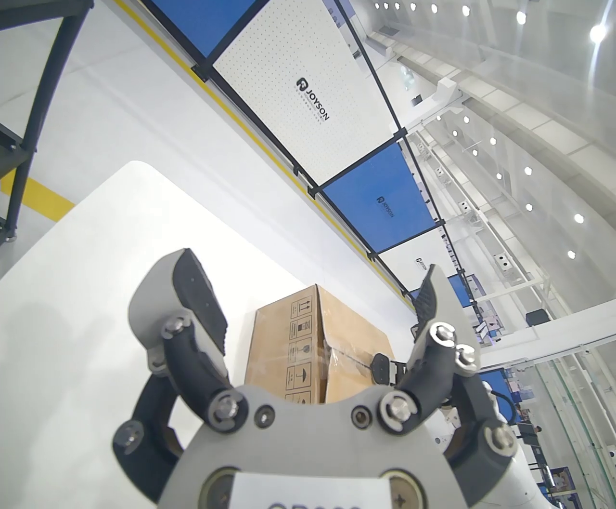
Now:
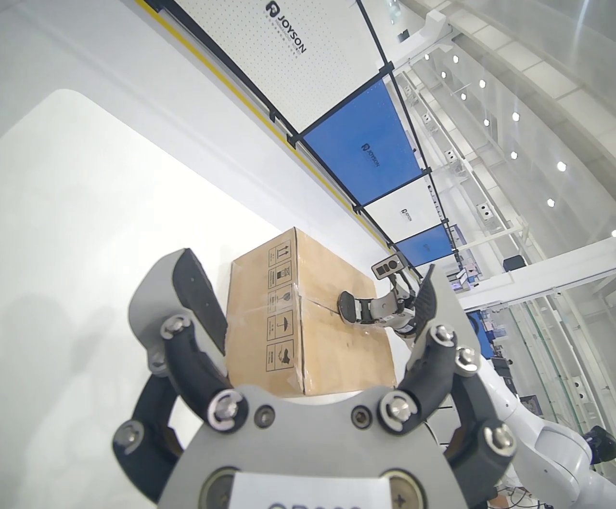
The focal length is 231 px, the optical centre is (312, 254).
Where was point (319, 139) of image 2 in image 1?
[337, 191]
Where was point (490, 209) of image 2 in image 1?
[508, 260]
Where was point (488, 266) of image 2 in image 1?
[510, 319]
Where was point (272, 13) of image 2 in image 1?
[302, 88]
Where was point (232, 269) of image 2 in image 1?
[256, 317]
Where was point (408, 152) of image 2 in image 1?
[421, 203]
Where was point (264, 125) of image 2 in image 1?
[288, 178]
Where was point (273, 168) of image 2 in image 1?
[293, 216]
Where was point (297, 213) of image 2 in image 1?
[314, 259]
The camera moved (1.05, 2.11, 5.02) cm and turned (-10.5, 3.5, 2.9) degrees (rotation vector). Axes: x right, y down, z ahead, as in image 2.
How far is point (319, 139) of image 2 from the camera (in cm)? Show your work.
Match in image 1: (337, 191)
Lens distortion: small
With the camera's turn undone = (337, 191) rotated by (10.5, -3.5, -2.9) degrees = (319, 142)
Shift in y = 142 − 139 = 3 px, too small to triangulate
Depth ≈ 248.3 cm
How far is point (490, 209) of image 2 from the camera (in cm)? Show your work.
Match in image 1: (508, 260)
Lens distortion: too large to triangulate
Depth ≈ 520.6 cm
